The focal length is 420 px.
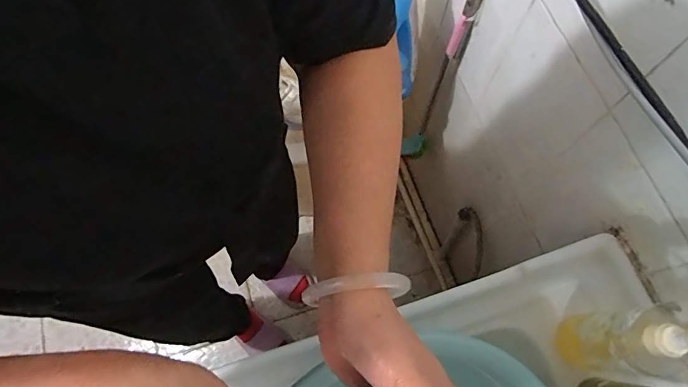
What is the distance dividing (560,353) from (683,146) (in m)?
0.315

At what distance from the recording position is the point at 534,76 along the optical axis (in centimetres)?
65.8

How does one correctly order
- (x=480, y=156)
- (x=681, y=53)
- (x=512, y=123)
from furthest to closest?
(x=480, y=156) → (x=512, y=123) → (x=681, y=53)

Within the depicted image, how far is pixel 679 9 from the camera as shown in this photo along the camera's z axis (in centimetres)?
40.1

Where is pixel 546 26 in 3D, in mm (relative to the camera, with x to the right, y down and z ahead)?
(292, -239, 597)

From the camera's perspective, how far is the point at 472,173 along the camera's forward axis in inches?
37.88

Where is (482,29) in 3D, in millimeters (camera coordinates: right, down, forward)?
(253, -297, 761)

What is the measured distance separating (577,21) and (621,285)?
34.6 cm

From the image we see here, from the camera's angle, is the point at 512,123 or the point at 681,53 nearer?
the point at 681,53

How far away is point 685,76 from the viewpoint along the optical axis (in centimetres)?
41.5

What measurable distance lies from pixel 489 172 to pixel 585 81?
0.357m

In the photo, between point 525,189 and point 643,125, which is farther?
point 525,189

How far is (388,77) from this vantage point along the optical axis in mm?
339

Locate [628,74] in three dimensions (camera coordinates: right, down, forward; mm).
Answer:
(266, -111, 384)

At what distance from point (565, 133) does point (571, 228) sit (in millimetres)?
150

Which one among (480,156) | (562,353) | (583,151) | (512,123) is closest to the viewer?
(562,353)

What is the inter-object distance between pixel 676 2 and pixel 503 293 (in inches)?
14.64

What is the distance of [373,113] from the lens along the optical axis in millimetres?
320

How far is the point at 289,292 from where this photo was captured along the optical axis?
125.1 centimetres

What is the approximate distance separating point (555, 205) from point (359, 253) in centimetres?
51.9

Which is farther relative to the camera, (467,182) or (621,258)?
(467,182)

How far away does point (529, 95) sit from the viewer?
0.682 m

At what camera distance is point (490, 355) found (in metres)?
0.446
